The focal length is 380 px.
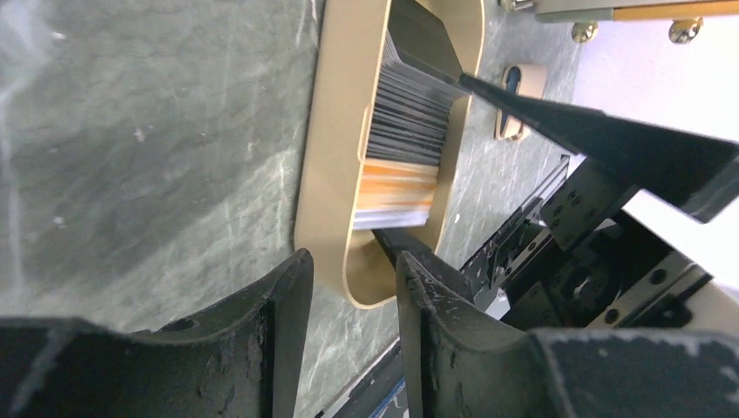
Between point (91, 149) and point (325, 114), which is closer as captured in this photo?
point (91, 149)

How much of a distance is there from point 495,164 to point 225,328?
40.6 centimetres

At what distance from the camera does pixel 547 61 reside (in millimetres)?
486

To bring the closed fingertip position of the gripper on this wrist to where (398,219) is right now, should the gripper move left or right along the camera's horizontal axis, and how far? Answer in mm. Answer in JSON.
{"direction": "right", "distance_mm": 24}

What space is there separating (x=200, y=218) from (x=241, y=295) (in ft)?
0.266

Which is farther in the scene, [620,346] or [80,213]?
[80,213]

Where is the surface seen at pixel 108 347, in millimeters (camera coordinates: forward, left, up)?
(37, 26, -14)

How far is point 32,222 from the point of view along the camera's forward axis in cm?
11.8

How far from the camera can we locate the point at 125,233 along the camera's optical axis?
140 millimetres

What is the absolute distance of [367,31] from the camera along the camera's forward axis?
164 mm

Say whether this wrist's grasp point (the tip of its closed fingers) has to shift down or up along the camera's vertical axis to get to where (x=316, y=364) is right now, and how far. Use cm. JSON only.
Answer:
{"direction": "down", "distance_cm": 8.9}

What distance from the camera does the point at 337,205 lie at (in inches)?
6.98

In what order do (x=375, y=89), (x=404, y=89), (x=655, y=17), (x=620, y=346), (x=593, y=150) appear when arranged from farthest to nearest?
(x=655, y=17) > (x=404, y=89) > (x=375, y=89) > (x=593, y=150) > (x=620, y=346)

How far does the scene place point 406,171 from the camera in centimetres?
22.3

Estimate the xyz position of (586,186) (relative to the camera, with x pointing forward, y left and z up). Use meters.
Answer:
(0.175, -0.102, 0.012)

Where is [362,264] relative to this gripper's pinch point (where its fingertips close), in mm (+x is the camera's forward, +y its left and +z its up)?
(78, -3, -14)

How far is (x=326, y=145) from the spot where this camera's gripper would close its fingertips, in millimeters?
60

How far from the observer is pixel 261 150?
0.584ft

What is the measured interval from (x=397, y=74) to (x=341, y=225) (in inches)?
3.10

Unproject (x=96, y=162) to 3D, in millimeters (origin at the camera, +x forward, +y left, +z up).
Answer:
(127, 93, 17)

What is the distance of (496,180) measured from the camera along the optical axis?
1.468ft

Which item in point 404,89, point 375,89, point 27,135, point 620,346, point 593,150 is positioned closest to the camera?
point 620,346

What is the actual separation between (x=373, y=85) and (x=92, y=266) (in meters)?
0.129

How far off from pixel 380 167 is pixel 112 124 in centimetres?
12.2

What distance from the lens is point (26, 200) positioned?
4.54 inches

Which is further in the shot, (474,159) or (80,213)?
(474,159)

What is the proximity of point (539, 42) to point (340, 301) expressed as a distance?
0.390m
